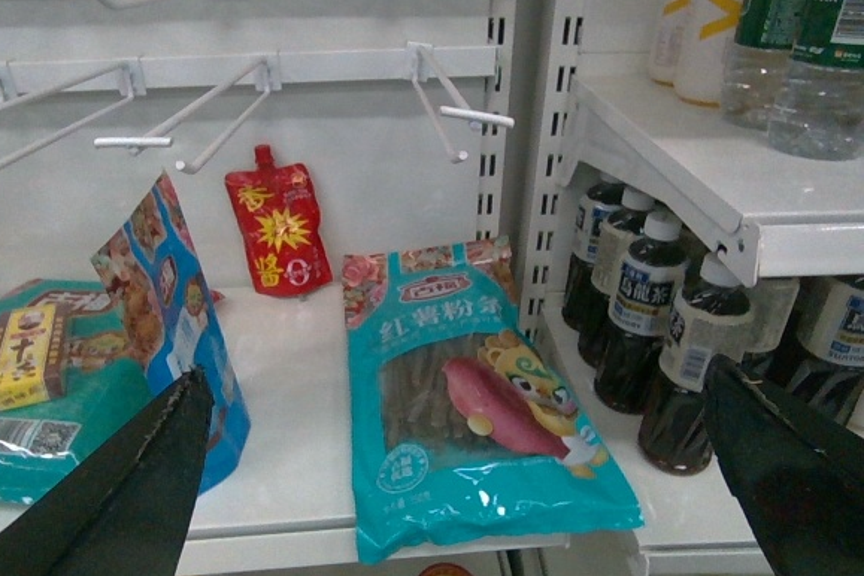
What lateral and vertical jog brings the TCP onto the line toward the teal snack bag @ <478, 446>, in millimeters? A rough figure will do. Format: JSON Count right and up as positive.
=> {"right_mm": 53, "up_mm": -280}
Tell me the distance between the camera and the teal snack bag @ <478, 446>. Measure in millimeters. A rough figure will do. Format: JSON
=> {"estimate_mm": 453}
